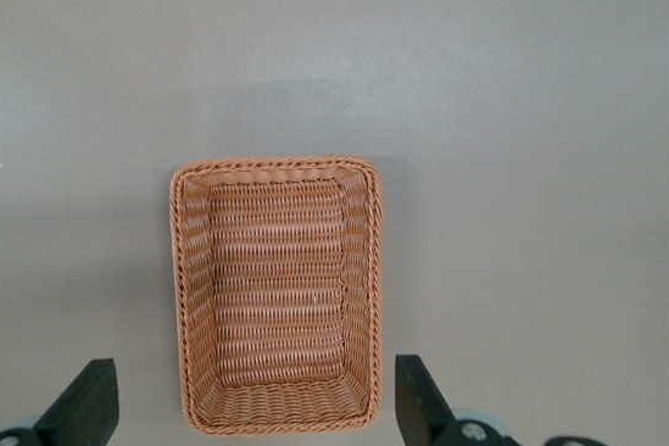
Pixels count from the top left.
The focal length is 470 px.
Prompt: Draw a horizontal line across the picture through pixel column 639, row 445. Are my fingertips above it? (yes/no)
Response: Yes.

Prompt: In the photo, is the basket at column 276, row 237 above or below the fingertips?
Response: The basket at column 276, row 237 appears above the fingertips in the photo.

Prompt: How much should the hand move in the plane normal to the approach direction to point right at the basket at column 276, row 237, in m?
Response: Shift 0.001 meters to the left and 0.047 meters down.

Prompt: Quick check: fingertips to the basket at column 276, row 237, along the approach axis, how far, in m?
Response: 0.438 meters in the pointing direction.

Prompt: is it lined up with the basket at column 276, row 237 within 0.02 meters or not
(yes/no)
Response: no

